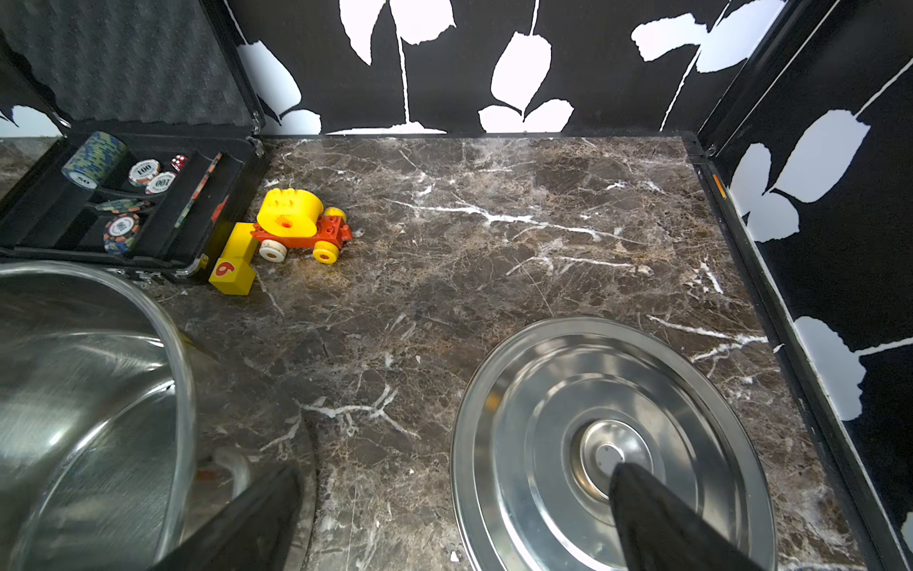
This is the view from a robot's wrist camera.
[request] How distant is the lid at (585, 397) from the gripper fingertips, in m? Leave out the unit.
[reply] 0.23
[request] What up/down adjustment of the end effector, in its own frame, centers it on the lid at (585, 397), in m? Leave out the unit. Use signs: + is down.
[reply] 0.12
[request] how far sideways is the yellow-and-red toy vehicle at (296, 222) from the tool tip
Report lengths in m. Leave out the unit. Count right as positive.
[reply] -0.17
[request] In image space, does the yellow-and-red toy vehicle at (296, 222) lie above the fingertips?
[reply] yes
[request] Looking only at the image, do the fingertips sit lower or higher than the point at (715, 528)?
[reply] higher
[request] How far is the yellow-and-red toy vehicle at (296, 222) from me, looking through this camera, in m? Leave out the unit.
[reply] 0.35
